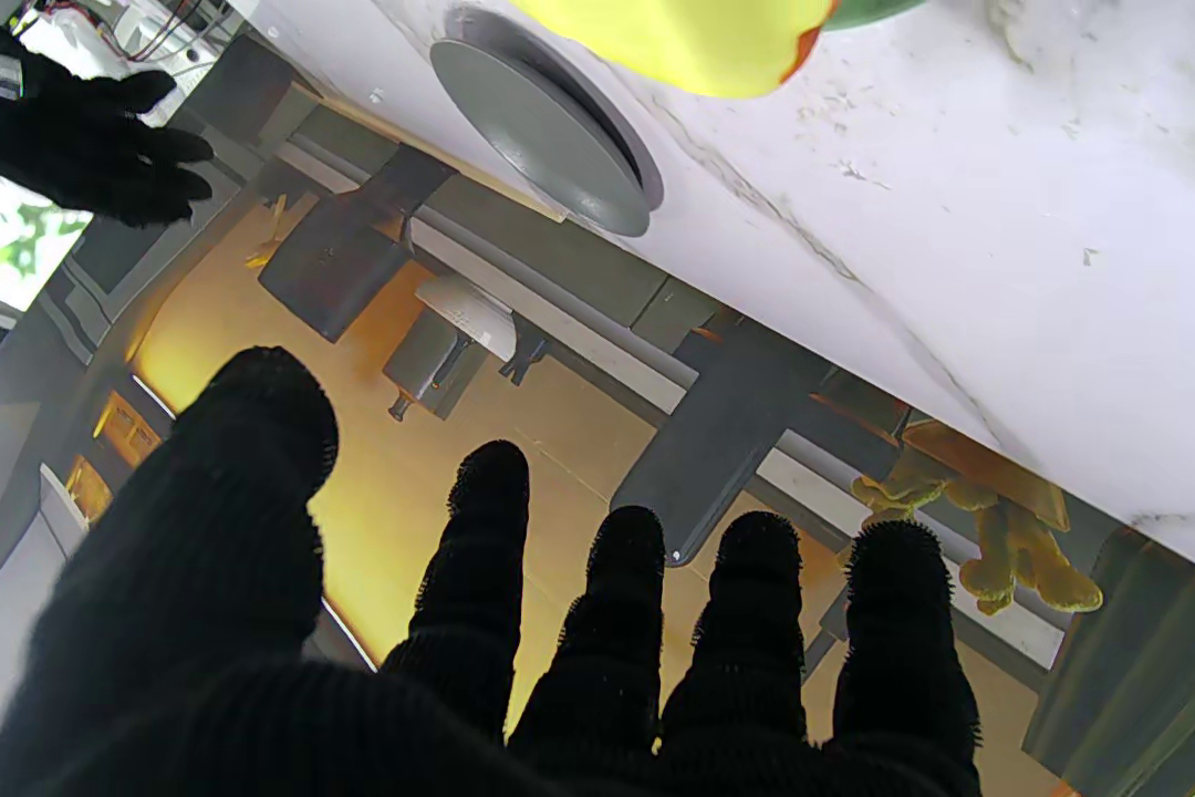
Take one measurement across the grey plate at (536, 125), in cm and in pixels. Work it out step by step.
Physical span ≈ 17.6 cm
Edges: (440, 41), (647, 225)
Apparent span = √((647 − 440)² + (225 − 41)²) = 277 px
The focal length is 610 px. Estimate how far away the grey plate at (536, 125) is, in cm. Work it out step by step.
Distance = focal length × physical span ÷ apparent span = 610 × 17.6 ÷ 277 = 38.8 cm
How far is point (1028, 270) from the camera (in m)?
0.227
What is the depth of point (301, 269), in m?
0.776
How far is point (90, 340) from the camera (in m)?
0.917
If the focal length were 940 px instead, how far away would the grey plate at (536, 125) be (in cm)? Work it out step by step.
Distance = focal length × physical span ÷ apparent span = 940 × 17.6 ÷ 277 = 59.7 cm
